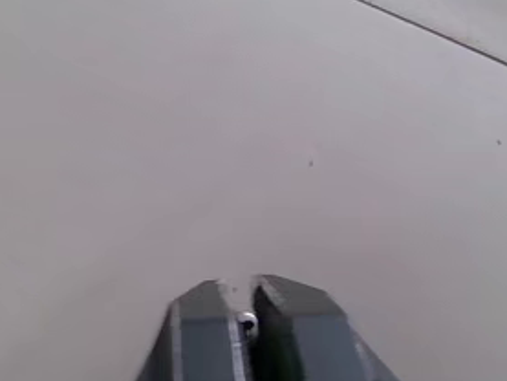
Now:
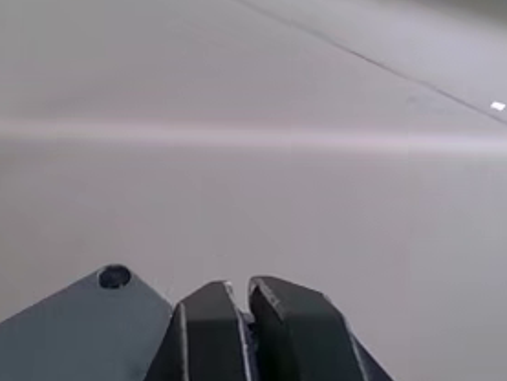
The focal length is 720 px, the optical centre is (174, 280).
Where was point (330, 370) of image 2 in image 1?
on the gripper
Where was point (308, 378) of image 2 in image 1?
on the gripper
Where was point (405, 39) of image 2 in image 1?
out of view
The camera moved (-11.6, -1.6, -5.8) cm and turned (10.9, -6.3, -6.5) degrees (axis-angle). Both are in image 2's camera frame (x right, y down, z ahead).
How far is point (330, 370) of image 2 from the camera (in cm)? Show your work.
In image 1: it moves with the camera, so can't triangulate
Depth ≈ 6.9 cm
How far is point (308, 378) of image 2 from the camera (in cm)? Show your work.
In image 1: it moves with the camera, so can't triangulate
Depth ≈ 6.8 cm
